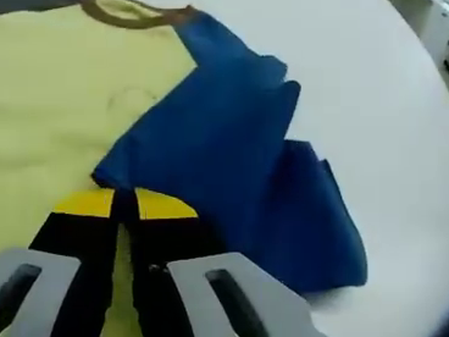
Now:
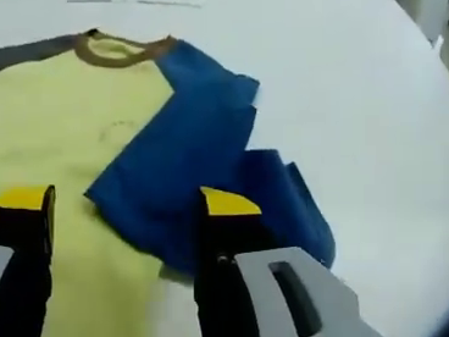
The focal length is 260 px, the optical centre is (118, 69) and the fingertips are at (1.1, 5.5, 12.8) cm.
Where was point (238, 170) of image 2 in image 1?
[274, 161]
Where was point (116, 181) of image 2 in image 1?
[129, 159]
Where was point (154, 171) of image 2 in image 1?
[176, 152]
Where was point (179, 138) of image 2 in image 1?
[205, 116]
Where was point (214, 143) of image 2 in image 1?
[245, 127]
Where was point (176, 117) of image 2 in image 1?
[199, 91]
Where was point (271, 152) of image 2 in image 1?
[305, 144]
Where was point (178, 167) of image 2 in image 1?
[205, 151]
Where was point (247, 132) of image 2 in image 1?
[287, 117]
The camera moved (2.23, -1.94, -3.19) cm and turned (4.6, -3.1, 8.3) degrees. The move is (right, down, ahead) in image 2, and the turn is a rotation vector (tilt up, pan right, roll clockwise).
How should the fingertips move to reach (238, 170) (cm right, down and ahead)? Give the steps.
Same point in image 1: (274, 161)
Lens distortion: too large to triangulate
Depth by eye ≈ 14.7 cm
Right of the camera ≈ 7.8 cm
Down from the camera ≈ 6.6 cm
From the fingertips = (right, down, depth) - fingertips = (7.8, 6.6, 14.7) - (1.1, 5.5, 12.8) = (6.7, 1.1, 1.9) cm
Between the fingers? no
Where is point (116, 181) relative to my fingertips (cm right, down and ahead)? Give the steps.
Same point in image 1: (129, 159)
Lens distortion: small
Without the rotation = (129, 159) rotated by (-4.6, 3.1, -8.3) degrees = (159, 180)
Parallax in x = 159 - 116 = 43 px
Pixels from centre = 159 - 118 = 41 px
Depth = (focal length · move right - pixels from centre · move ahead) / parallax = (260 · 2.23 - 41 · (-3.19)) / 43 = (579.8 - (-130.79)) / 43 = 710.59 / 43 = 16.5 cm
Right of the camera ≈ -0.1 cm
Down from the camera ≈ 7.6 cm
From the fingertips = (right, down, depth) - fingertips = (-0.1, 7.6, 16.5) - (1.1, 5.5, 12.8) = (-1.2, 2.1, 3.7) cm
Between the fingers? no
